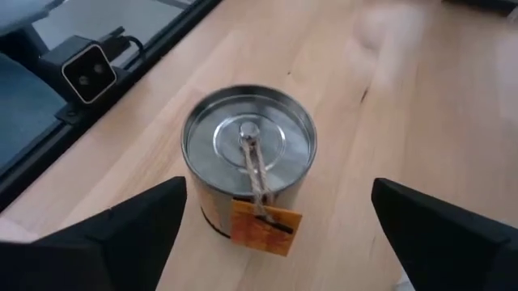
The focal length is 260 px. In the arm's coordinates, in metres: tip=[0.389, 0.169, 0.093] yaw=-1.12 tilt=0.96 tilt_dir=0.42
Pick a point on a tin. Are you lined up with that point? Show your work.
Tin: pixel (249, 153)
Spot straight below the gripper: (278, 206)
Error right in the picture ≈ -0.014 m
Error up in the picture ≈ 0.024 m
Picture right, in the arm's axes = (cos(yaw), sin(yaw)) = (cos(-1.12), sin(-1.12)) = (0.436, -0.900)
Picture up, in the arm's axes = (-sin(yaw), cos(yaw)) = (0.900, 0.436)
Move = error right · picture right + error up · picture up = -0.014 · (0.436, -0.900) + 0.024 · (0.900, 0.436) = (0.015, 0.023) m
Goal = tip + move = (0.389, 0.169) + (0.015, 0.023) = (0.404, 0.192) m
Length of the move = √(0.015² + 0.023²) = 0.027 m
Lined up (within 0.02 m)? 0.027 ≥ 0.02, so no
